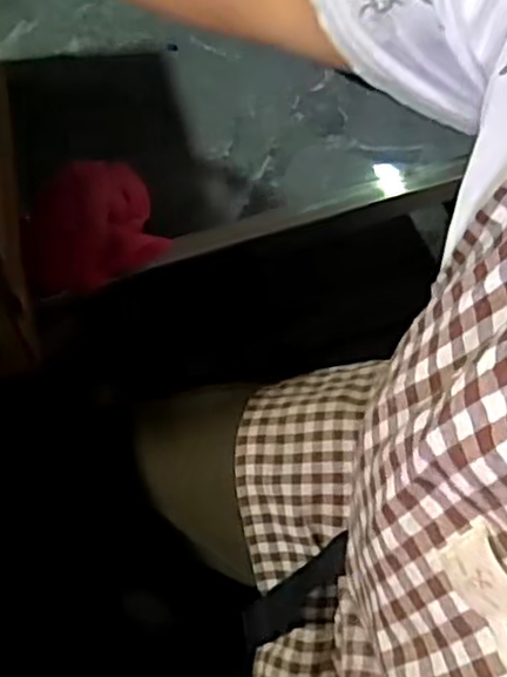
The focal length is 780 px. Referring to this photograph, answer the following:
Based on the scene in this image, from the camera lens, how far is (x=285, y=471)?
1.920 feet

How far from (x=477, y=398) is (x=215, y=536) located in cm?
39.6

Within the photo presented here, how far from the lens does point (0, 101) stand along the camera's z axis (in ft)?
2.868

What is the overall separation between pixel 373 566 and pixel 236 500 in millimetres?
278

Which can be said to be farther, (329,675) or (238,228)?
(238,228)

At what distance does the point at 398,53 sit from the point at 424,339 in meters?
0.127

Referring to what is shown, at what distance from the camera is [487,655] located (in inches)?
11.16

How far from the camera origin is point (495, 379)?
0.239m

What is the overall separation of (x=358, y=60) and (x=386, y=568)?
0.741ft

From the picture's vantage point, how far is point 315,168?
787 mm

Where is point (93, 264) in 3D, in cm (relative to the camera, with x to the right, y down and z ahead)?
(-14.4, -6.7, 69.1)

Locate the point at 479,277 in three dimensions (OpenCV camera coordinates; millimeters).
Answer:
(80, -22, 283)

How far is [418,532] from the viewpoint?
0.971ft

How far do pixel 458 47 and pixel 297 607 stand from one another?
1.352 feet

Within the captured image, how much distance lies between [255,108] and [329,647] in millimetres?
531

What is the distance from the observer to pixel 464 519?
10.86 inches

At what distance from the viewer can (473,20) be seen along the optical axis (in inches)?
10.94

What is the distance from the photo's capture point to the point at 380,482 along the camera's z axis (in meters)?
0.314

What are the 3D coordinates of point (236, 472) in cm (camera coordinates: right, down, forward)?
(-1.4, 9.9, 59.8)
